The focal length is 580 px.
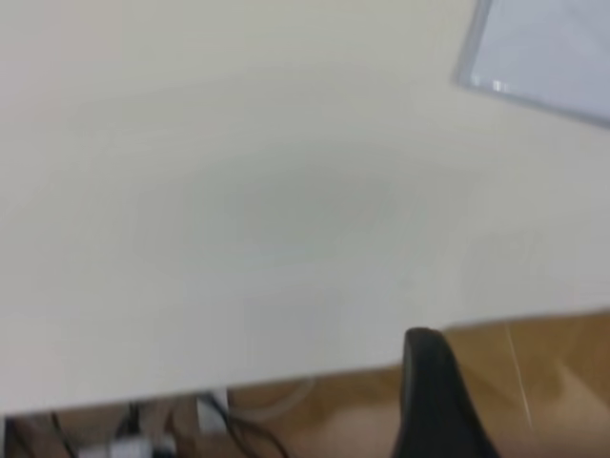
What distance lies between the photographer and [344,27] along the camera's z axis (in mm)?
508

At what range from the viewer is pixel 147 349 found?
42.9 centimetres

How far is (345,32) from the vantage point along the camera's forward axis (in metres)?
0.506

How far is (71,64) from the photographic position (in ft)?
1.629

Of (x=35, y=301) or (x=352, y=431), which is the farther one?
(x=352, y=431)

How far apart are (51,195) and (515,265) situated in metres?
0.364

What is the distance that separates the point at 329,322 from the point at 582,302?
0.189m

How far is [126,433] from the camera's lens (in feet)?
3.883

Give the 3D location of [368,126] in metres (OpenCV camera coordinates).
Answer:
(0.047, -0.090, 0.481)

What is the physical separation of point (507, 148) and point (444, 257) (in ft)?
0.353

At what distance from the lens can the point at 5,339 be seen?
16.99 inches

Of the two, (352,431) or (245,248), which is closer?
(245,248)

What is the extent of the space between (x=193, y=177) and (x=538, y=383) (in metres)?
1.036

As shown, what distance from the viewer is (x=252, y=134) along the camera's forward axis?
47.9cm

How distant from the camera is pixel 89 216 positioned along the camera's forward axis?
45.8 centimetres

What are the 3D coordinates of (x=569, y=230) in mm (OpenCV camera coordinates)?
(200, -4, 456)

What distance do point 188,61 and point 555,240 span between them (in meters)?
0.332

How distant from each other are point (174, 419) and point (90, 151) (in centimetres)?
88.6

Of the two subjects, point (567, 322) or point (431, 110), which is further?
point (567, 322)

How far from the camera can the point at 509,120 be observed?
48.3cm

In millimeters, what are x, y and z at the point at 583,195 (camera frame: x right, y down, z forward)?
(214, -32, 464)
